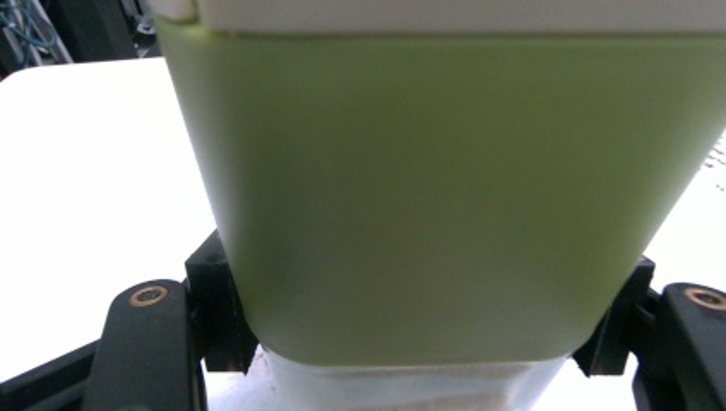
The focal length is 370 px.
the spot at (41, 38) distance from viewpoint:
162.9 centimeters
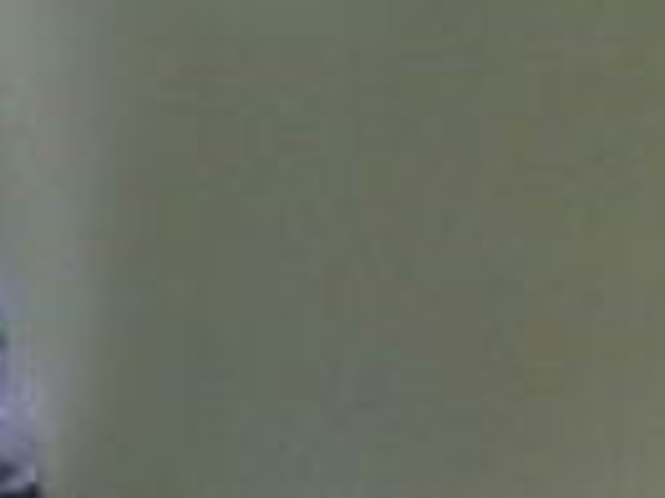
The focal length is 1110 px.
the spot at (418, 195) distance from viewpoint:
4.6 centimeters
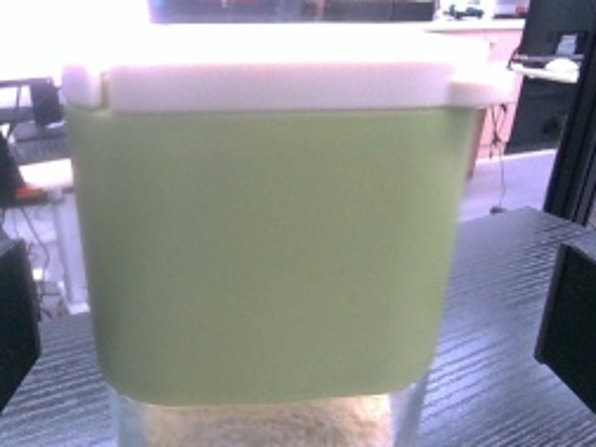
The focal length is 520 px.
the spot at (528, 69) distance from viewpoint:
195.8 centimeters
